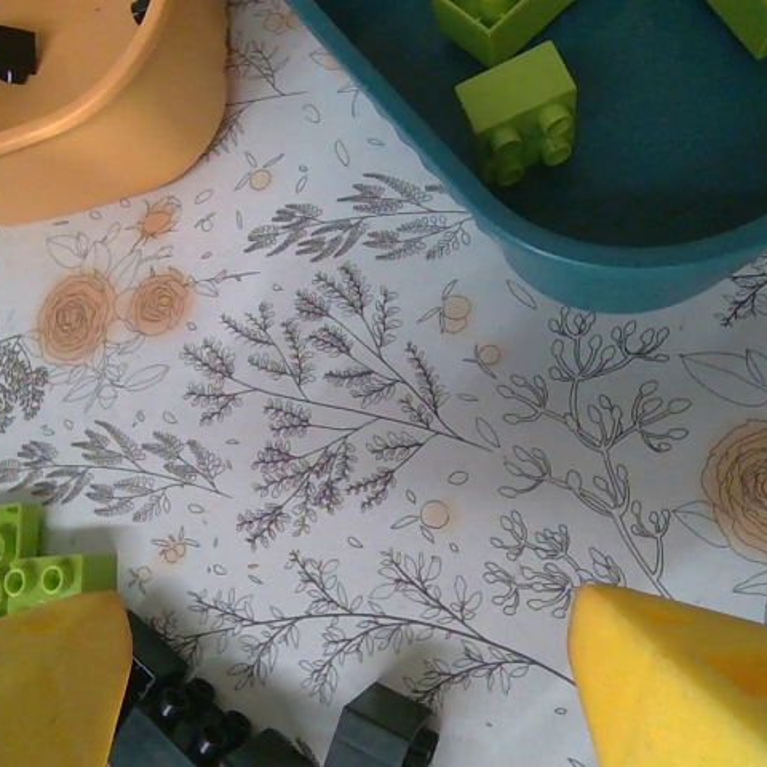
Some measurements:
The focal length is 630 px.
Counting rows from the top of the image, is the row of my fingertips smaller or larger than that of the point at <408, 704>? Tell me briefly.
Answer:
The row number is smaller for the fingertips.
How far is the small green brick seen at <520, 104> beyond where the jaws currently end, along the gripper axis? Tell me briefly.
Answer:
13.4 cm forward.
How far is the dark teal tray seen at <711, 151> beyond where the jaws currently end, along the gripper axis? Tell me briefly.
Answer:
13.8 cm forward.
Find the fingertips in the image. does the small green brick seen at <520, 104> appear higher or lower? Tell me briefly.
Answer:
In the image, the small green brick seen at <520, 104> appears higher than the fingertips.
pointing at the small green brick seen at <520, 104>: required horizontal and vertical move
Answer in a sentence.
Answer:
The move is 5.3 cm right and 6.9 cm up.
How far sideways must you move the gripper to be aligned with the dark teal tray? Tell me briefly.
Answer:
Close to 11.7 cm right.
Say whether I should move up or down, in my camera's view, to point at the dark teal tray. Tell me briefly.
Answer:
Up, in the camera frame.
